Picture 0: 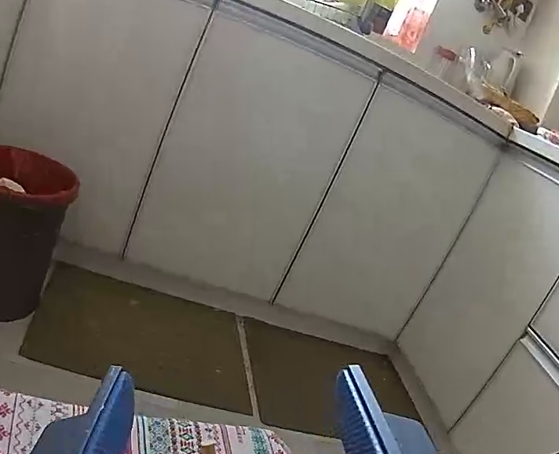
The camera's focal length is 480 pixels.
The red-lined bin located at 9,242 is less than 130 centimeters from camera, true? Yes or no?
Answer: Yes.
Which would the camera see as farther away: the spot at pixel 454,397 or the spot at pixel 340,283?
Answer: The spot at pixel 340,283.
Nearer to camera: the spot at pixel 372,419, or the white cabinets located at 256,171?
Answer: The spot at pixel 372,419.
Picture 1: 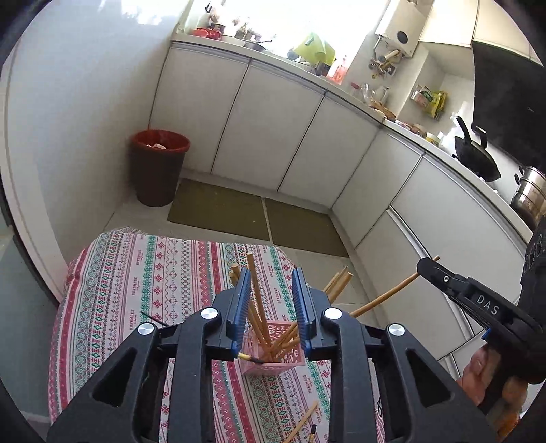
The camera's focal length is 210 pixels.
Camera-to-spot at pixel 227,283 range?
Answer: Approximately 43.4 centimeters.
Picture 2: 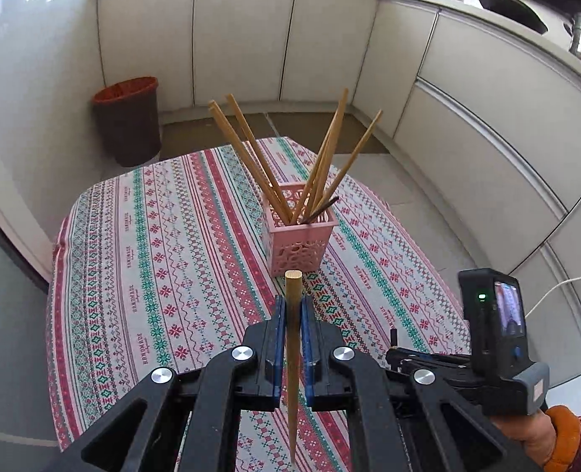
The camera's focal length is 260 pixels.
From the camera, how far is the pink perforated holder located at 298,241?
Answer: Approximately 29.1 centimeters.
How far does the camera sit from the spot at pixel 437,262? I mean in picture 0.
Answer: Approximately 129.2 centimeters.
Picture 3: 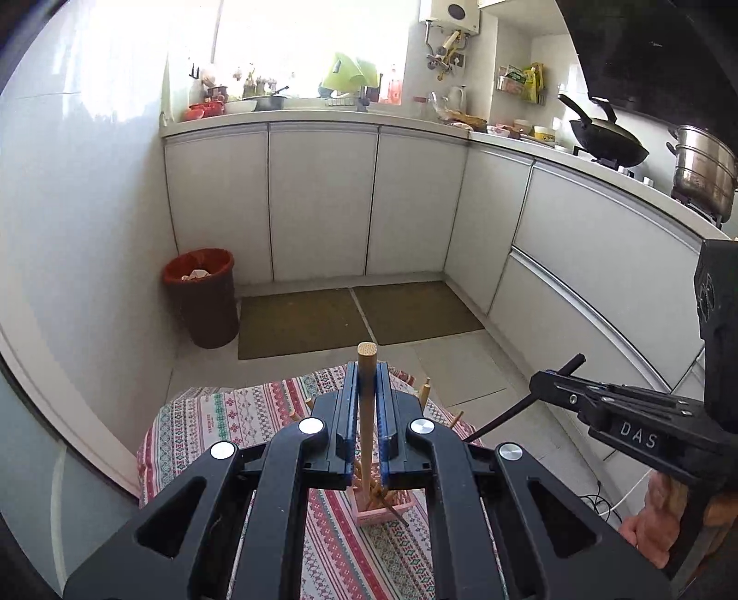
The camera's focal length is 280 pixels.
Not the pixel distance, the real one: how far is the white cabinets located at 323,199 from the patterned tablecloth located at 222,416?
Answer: Approximately 84.0 centimeters.
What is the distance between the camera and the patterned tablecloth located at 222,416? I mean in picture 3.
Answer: Approximately 44.8 centimeters.
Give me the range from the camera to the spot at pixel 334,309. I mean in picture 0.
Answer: Approximately 131.0 centimeters.
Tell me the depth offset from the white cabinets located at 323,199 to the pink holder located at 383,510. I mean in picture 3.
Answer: Approximately -75.4 centimeters.
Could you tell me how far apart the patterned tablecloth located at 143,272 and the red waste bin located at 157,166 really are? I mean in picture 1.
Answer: Approximately 54.1 centimeters.
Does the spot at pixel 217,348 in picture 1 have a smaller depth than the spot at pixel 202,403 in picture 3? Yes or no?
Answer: Yes.
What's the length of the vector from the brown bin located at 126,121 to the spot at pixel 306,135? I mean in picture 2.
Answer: Approximately 75.2 centimeters.
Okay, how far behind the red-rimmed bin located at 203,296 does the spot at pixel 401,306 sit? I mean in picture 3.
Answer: Approximately 45.4 centimeters.
